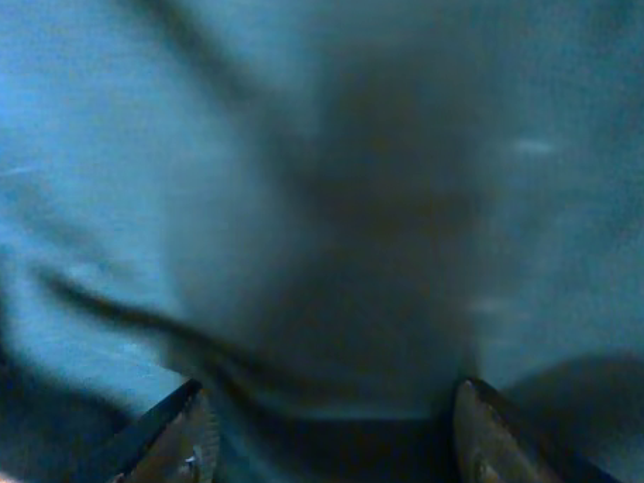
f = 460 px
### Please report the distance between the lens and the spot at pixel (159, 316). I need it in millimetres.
96 mm

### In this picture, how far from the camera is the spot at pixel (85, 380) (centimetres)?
10.1 cm

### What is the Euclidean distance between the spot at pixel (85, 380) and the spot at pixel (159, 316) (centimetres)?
2.4 cm

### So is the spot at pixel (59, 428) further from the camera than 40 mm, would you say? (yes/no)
yes

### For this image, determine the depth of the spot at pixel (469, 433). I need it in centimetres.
8.5 cm

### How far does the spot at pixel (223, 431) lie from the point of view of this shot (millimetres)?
98 mm

